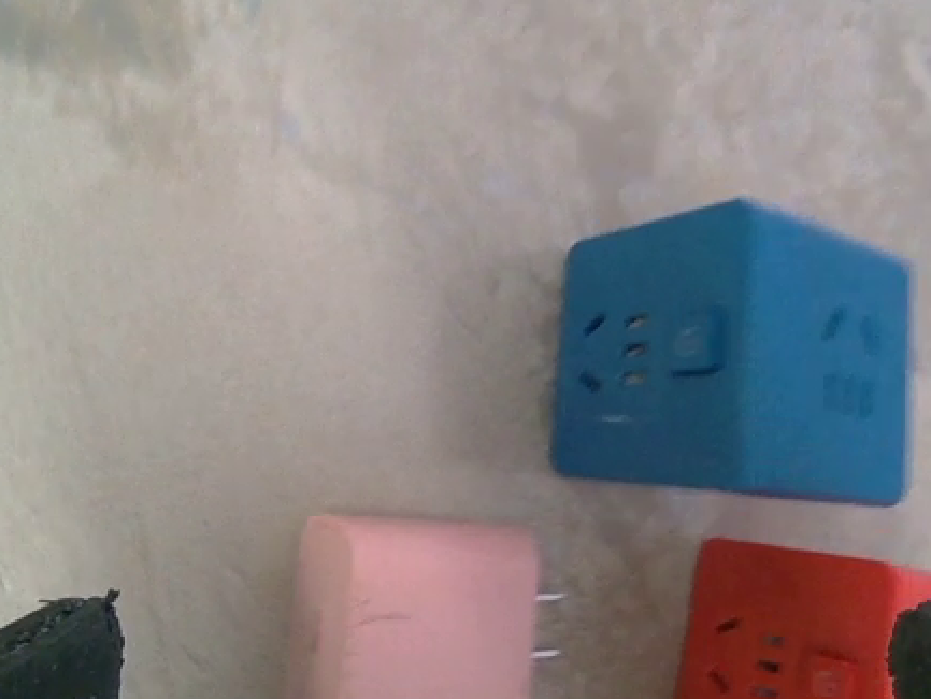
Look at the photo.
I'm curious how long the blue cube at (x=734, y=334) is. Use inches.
3.1 inches
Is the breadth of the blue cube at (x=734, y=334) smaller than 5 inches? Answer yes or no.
yes
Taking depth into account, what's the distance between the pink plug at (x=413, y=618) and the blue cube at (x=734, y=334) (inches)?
3.2 inches
